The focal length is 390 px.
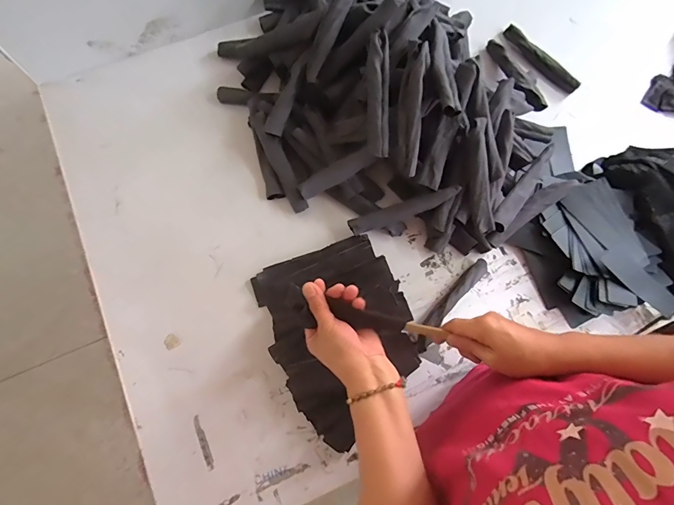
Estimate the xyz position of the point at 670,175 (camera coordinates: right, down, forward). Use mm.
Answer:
(562, -129, 651)

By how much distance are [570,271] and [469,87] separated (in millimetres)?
339

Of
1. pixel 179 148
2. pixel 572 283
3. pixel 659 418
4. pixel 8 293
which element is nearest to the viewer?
pixel 659 418

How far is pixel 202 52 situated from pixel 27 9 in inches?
11.09

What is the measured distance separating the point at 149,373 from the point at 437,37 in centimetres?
70.2

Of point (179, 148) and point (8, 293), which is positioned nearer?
point (179, 148)

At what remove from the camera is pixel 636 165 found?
2.276 ft

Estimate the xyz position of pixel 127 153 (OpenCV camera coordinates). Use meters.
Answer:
(-0.387, -0.184, 0.714)

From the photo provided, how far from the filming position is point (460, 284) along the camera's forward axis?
0.636 m

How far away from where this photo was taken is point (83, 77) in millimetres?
750

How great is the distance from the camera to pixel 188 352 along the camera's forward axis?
0.625 meters

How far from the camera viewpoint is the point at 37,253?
1.303 m

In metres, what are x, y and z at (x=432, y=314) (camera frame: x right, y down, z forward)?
(0.155, 0.101, 0.624)

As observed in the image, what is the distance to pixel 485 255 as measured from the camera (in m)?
0.688

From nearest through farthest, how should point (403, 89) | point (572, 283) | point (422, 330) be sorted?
point (422, 330)
point (403, 89)
point (572, 283)

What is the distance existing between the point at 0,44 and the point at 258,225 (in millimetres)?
537

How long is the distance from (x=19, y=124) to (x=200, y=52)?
1.126 m

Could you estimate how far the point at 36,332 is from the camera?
134.5 cm

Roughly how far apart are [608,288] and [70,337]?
153.4 cm

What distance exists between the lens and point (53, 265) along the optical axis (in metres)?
1.304

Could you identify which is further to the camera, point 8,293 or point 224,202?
point 8,293

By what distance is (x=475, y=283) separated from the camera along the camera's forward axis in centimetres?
63.9

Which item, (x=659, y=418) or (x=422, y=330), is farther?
(x=422, y=330)
